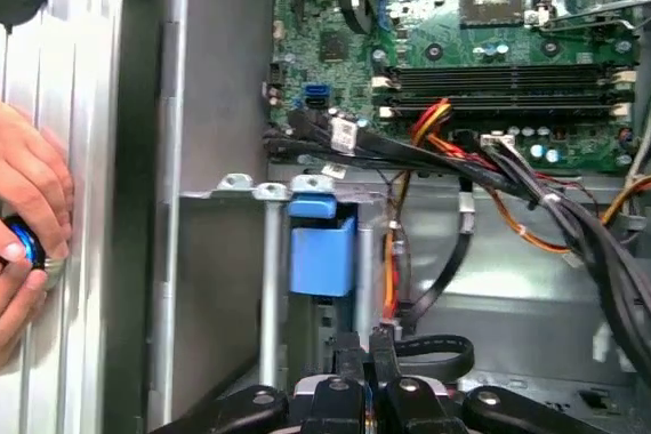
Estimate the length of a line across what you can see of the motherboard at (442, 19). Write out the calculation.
True span ~ 24.4 cm
Opposite edges: (274, 7), (634, 33)
Apparent span = sqrt((634 - 274)**2 + (33 - 7)**2) = 361 px
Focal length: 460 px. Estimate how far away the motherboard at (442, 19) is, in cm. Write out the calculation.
Depth = focal length * true span / apparent span = 460 * 24.4 / 361 = 31.1 cm
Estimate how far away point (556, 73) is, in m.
0.290
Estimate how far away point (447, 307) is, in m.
0.319
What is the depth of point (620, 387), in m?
0.292
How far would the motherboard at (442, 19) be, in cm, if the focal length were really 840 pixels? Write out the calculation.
Depth = focal length * true span / apparent span = 840 * 24.4 / 361 = 56.8 cm
